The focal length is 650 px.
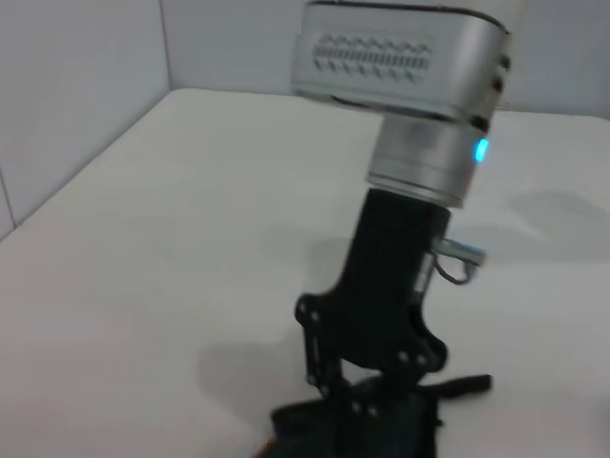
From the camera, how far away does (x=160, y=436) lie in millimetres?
409

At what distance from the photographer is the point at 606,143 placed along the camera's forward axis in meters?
0.80

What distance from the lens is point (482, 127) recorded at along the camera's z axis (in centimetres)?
32.7

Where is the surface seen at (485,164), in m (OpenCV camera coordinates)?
(0.205, -0.073, 0.742)

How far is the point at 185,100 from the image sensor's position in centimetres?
89.4

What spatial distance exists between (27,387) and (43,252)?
6.53 inches

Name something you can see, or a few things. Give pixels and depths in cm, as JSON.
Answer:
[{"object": "rag", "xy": [355, 439], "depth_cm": 34.1}]

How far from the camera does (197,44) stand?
896mm

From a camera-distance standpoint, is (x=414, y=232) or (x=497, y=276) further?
(x=497, y=276)

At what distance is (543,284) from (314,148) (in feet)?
1.07

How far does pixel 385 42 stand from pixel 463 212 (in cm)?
37.0

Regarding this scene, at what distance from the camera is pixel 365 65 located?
312mm

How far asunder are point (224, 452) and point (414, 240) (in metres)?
0.18

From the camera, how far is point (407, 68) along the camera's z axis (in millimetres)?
304

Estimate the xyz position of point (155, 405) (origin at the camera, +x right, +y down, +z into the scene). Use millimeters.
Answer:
(-99, 117, 430)

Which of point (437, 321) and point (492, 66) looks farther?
point (437, 321)

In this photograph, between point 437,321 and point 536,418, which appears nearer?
point 536,418

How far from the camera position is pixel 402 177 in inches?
13.42
